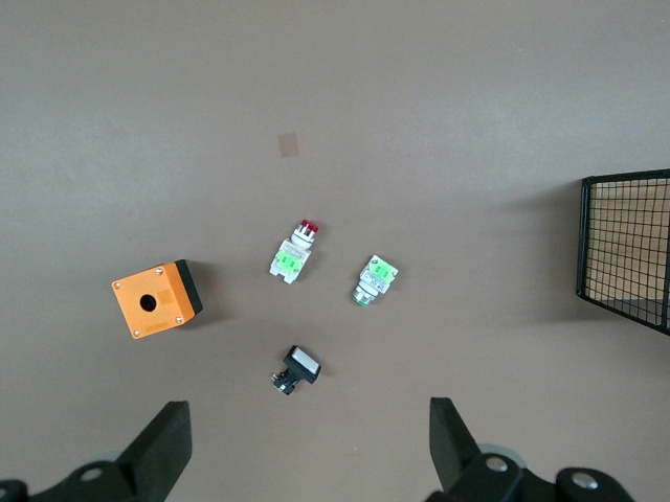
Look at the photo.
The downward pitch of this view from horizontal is 82 deg.
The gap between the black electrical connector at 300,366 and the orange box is 13 centimeters.
